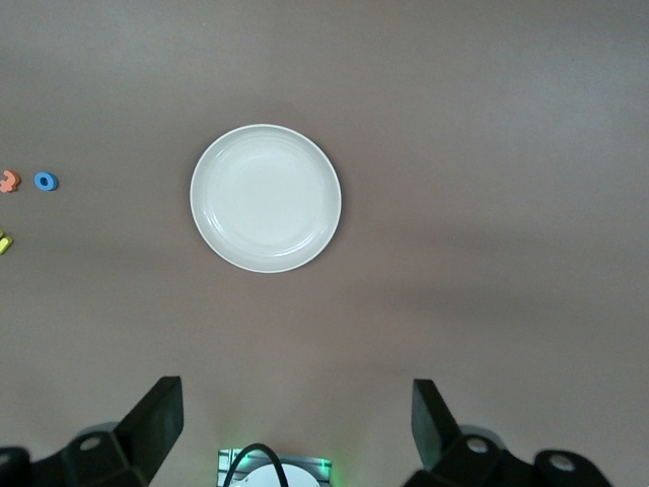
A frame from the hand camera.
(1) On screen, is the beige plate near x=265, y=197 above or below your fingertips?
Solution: above
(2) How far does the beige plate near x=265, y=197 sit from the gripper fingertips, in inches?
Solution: 15.7 inches
